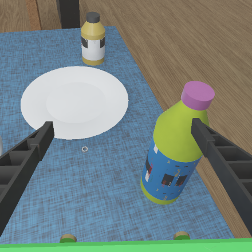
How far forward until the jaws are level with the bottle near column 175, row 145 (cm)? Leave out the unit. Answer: 6.3
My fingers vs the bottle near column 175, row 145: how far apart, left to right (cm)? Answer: right by 5.7
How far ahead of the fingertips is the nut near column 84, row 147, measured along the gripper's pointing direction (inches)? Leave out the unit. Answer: 7.6
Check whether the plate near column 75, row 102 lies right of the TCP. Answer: Nope.
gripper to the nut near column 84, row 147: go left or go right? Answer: left
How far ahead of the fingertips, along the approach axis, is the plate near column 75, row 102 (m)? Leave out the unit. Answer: 0.293
